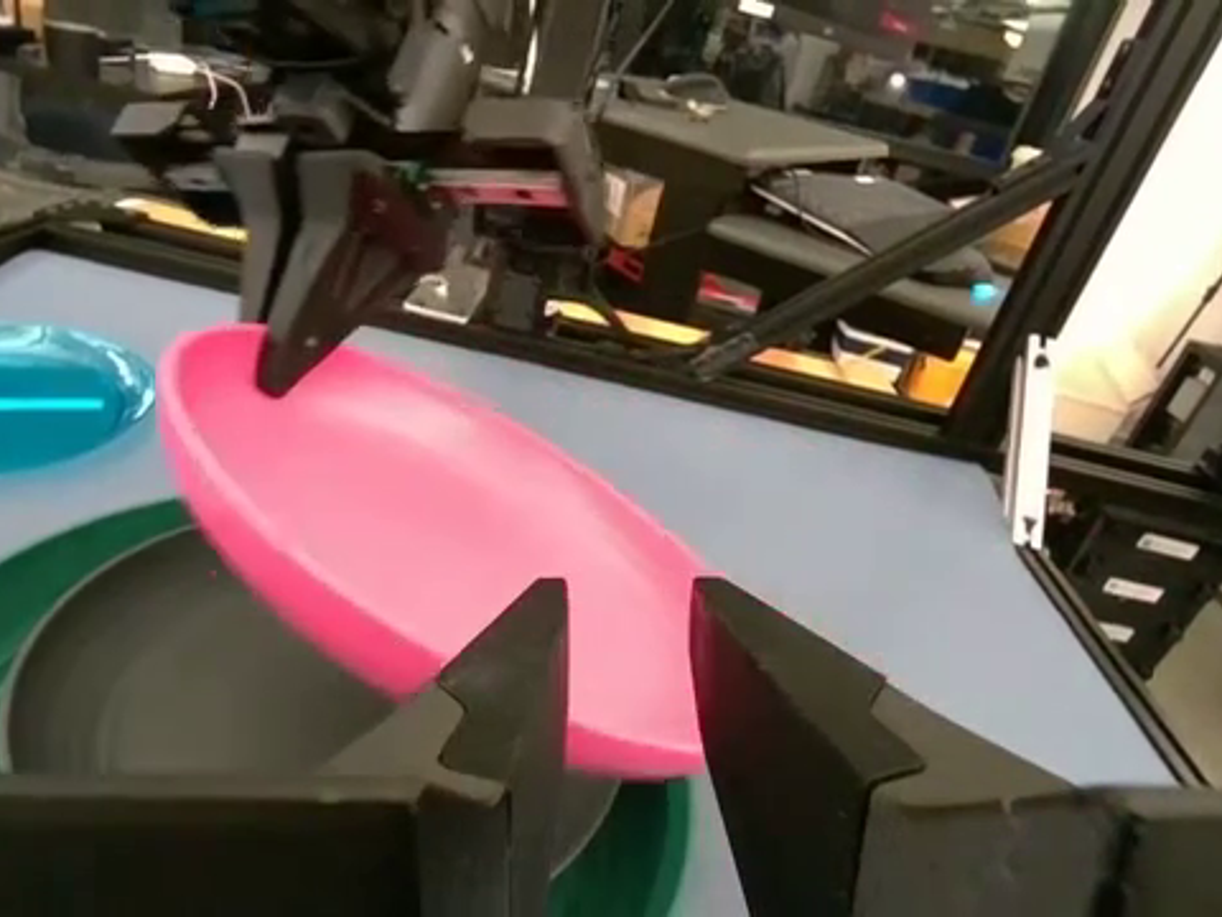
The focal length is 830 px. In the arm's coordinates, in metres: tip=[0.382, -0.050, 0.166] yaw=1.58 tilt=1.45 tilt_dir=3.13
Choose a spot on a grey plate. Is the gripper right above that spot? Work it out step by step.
Grey plate: pixel (164, 689)
Where the gripper would land: below the image
Gap right in the image ≈ -0.105 m
Gap up in the image ≈ 0.115 m
Image right, in the arm's axes = (cos(yaw), sin(yaw)) = (cos(1.58), sin(1.58)) = (-0.009, 1.000)
Image up, in the arm's axes = (-sin(yaw), cos(yaw)) = (-1.000, -0.009)
Move = gap right * image right + gap up * image up = -0.105 * (-0.009, 1.000) + 0.115 * (-1.000, -0.009) = (-0.114, -0.106) m
Target = tip + move = (0.382, -0.050) + (-0.114, -0.106) = (0.268, -0.156) m
Length of the move = sqrt((-0.114)^2 + (-0.106)^2) = 0.156 m
Lined up (within 0.02 m)? 0.156 >= 0.02, so no
